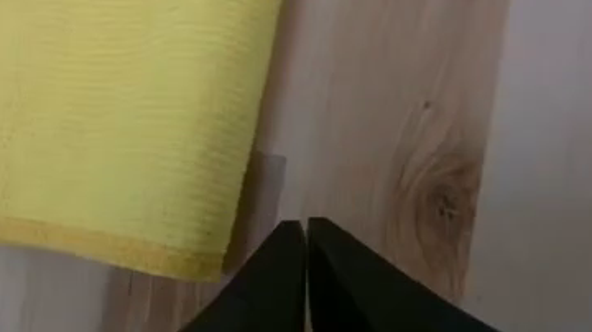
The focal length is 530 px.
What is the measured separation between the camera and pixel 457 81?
0.125 m

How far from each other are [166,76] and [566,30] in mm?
93

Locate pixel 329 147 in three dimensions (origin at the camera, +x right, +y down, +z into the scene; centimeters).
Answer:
(0.7, -0.4, 12.4)

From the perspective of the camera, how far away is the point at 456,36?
12.6 centimetres

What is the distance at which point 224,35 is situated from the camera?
4.74 inches

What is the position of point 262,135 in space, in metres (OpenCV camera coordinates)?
(-0.008, -0.007, 0.124)

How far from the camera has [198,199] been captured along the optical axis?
0.117 metres

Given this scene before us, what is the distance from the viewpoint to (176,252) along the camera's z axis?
0.116 m

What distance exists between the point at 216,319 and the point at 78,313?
7.0cm

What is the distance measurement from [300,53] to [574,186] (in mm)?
68

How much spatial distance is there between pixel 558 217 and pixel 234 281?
8.1 centimetres

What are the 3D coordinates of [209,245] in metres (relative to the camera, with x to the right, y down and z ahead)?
(-0.019, 0.018, 0.117)

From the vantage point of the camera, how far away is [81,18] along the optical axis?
4.85 inches

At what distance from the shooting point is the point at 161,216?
0.383 ft

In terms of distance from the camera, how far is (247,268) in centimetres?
8.1

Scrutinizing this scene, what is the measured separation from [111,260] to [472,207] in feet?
0.268

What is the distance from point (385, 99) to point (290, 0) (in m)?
0.033

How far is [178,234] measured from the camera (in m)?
0.116
